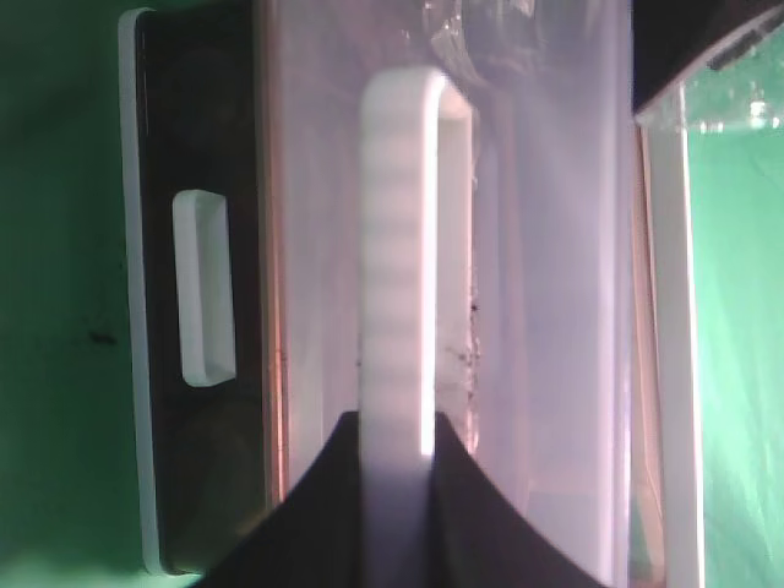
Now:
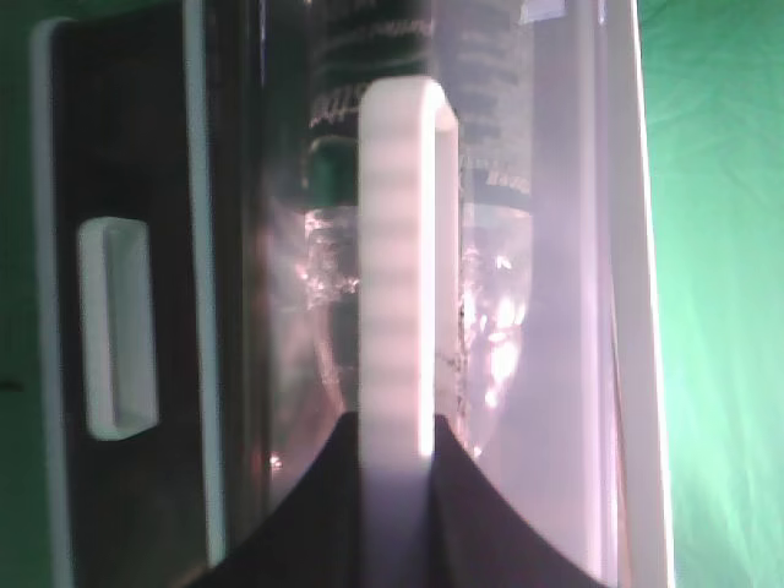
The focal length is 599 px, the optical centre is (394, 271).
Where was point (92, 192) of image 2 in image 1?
[180, 168]
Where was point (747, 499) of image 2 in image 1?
[765, 470]
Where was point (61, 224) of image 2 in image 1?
[152, 197]
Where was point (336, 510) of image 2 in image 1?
on the gripper
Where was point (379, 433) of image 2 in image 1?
moved
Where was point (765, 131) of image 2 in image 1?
out of view
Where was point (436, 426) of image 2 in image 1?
on the gripper
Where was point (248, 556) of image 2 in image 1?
on the gripper
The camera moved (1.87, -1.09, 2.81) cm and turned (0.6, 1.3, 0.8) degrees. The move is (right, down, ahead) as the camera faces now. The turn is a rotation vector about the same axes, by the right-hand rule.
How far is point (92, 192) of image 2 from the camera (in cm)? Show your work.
Match in image 1: (180, 168)
Lens distortion: small
With the camera's turn undone = (180, 168) rotated by (-0.6, -1.3, -0.8) degrees = (164, 177)
Disparity in x = 164 − 92 = 72 px
Pixels from centre = 164 − 394 = -230 px
Depth = (focal length × move right − pixels from centre × move ahead) ÷ disparity = (599 × 1.87 − (-230) × 2.81) ÷ 72 = (1120.13 − (-646.3)) ÷ 72 = 1766.43 ÷ 72 = 24.5 cm
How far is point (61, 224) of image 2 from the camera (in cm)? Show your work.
Match in image 1: (152, 197)
Lens distortion: small
With the camera's turn undone = (152, 197) rotated by (-0.6, -1.3, -0.8) degrees = (135, 206)
Disparity in x = 135 − 61 = 74 px
Pixels from centre = 135 − 394 = -259 px
Depth = (focal length × move right − pixels from centre × move ahead) ÷ disparity = (599 × 1.87 − (-259) × 2.81) ÷ 74 = (1120.13 − (-727.79)) ÷ 74 = 1847.92 ÷ 74 = 25.0 cm
